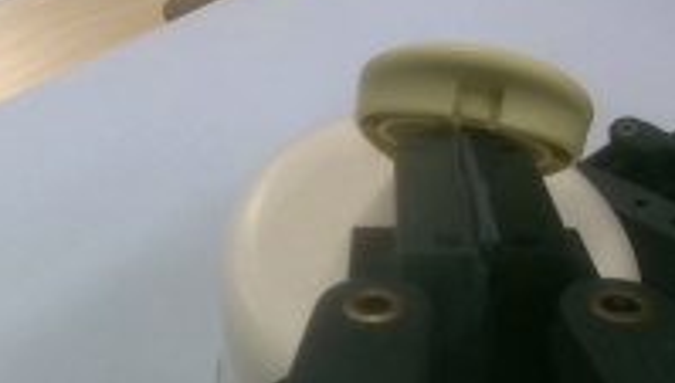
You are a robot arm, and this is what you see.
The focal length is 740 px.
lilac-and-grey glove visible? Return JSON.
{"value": false}
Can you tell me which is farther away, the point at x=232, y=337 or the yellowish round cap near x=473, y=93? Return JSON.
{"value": "point at x=232, y=337"}
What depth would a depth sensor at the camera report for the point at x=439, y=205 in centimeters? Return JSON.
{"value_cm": 8.7}
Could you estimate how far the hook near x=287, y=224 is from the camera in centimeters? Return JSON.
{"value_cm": null}
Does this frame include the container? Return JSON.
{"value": true}
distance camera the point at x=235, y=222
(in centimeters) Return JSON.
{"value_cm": 13.6}
